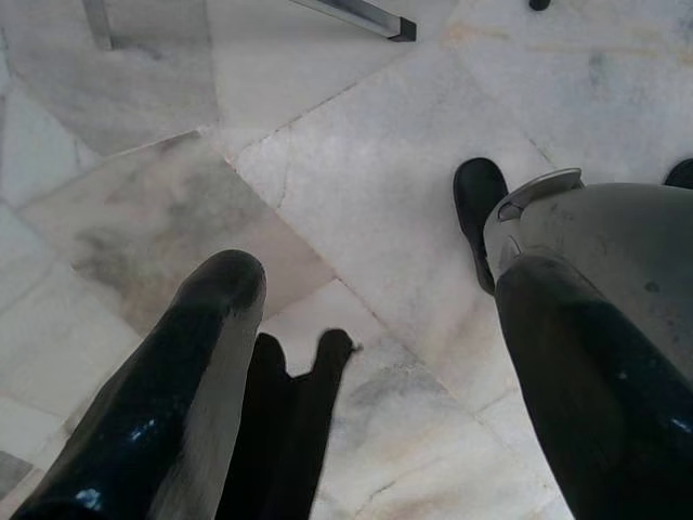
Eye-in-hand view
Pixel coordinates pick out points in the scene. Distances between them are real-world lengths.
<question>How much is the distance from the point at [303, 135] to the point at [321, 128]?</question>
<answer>2.6 centimeters</answer>
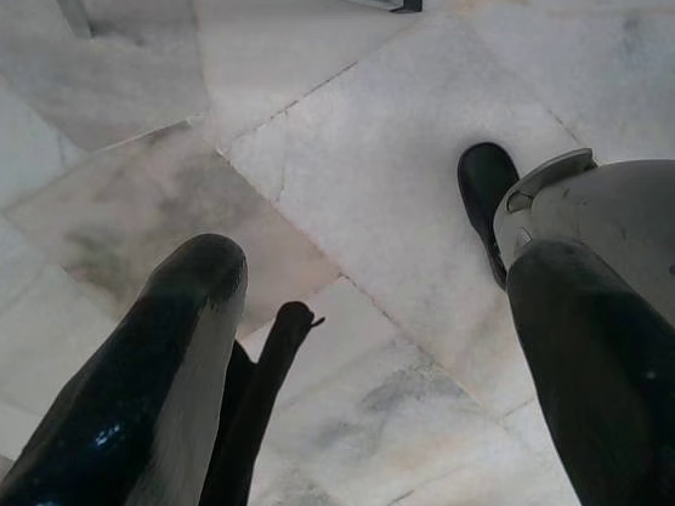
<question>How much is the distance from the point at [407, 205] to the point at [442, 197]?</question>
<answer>4.4 centimeters</answer>
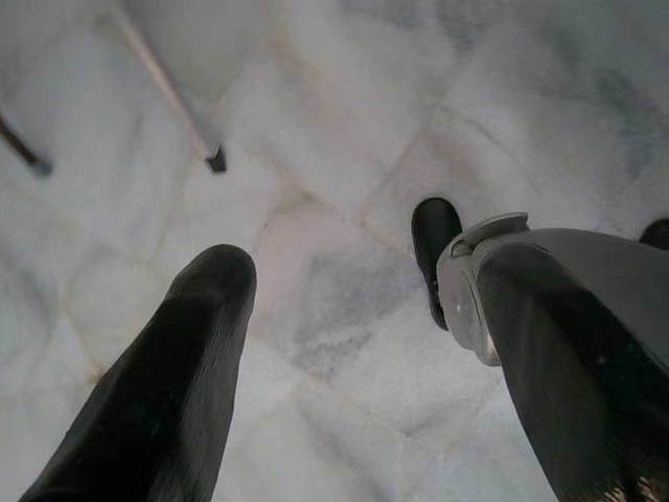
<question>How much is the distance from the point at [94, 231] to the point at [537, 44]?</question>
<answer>69.6 centimeters</answer>
